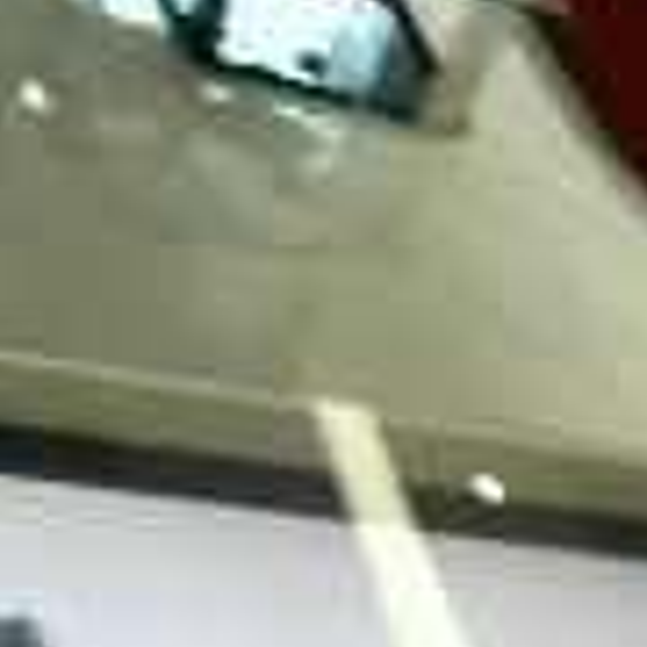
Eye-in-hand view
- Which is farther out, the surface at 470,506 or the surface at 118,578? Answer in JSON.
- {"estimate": "surface at 470,506"}
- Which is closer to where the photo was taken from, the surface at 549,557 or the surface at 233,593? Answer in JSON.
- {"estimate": "surface at 233,593"}
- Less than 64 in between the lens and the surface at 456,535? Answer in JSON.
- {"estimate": true}
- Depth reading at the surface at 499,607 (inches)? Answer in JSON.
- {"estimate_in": 42.6}
